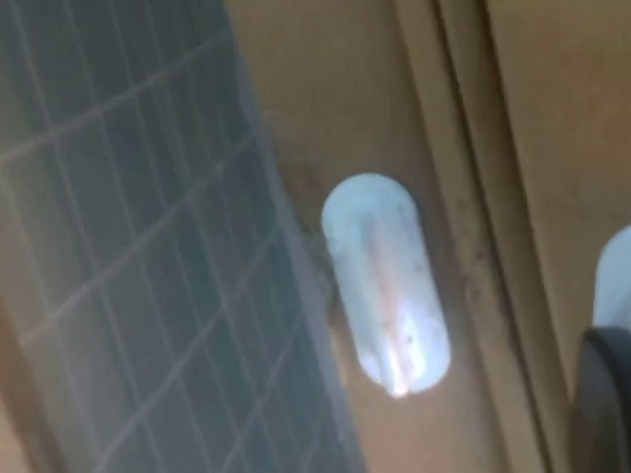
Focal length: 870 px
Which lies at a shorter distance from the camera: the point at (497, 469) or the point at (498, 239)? point at (498, 239)
